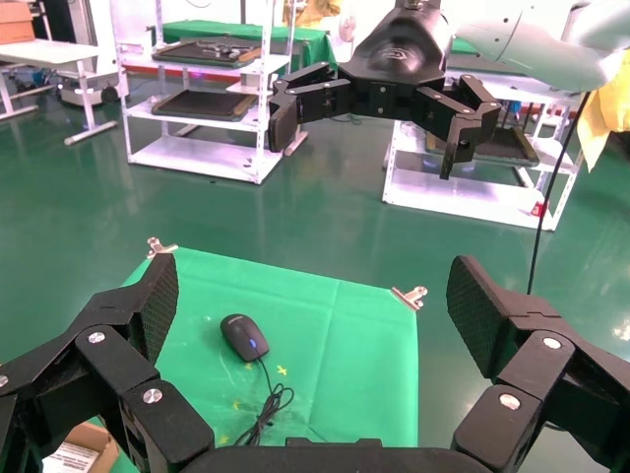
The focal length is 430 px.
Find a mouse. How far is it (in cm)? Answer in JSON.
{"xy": [240, 330], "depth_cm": 69.4}
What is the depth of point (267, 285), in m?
0.84
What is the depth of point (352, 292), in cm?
84.3
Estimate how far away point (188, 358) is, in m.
0.69
